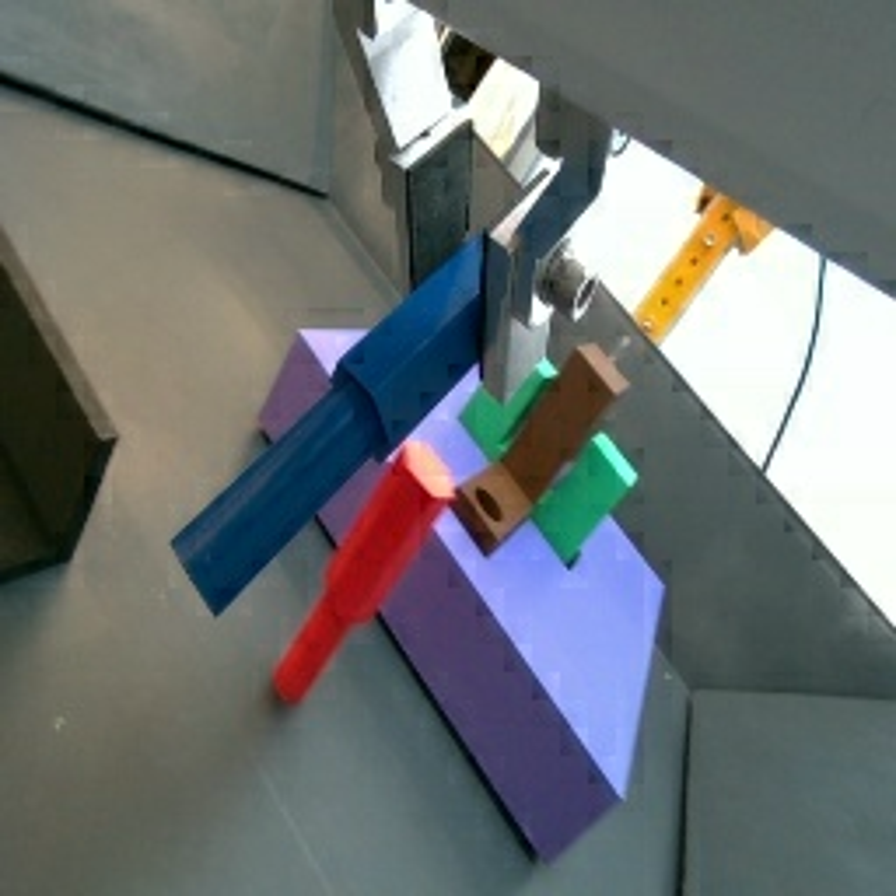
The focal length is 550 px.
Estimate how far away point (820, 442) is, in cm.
53.3
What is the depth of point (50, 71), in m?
0.356
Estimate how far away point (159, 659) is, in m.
0.199
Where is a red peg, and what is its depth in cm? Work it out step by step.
Pixel: (411, 491)
Edges: (334, 559), (387, 593)
Size in pixels = sqrt((387 - 334)^2 + (593 - 559)^2) = 63 px
Physical size: about 2.2 cm
Depth = focal length * physical size / size in pixels = 550 * 2.2 / 63 = 19.2 cm
